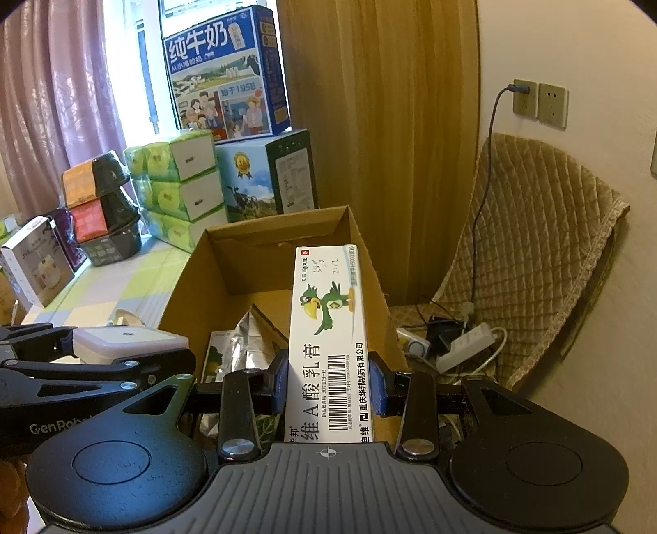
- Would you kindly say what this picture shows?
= A black gripper holds a slim white carton with a cartoon bird on it, in front of an open cardboard box.
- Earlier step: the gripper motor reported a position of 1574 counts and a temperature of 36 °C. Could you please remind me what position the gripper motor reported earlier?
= 1574 counts
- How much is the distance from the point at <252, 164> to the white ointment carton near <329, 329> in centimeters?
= 48.2
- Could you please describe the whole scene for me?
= This is an indoor corner with a window, a wooden panel and a pale wall with sockets. A table with a checked cover holds packaged goods, including green packs and milk boxes, while a quilted beige pad and some cables are on the right. In the foreground, black gripper jaws hold a narrow white carton near an open cardboard box.
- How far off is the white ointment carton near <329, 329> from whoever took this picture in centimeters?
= 14.0
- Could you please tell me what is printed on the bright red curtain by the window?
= The curtain by the window is actually a pinkish-purple colour, not bright red.
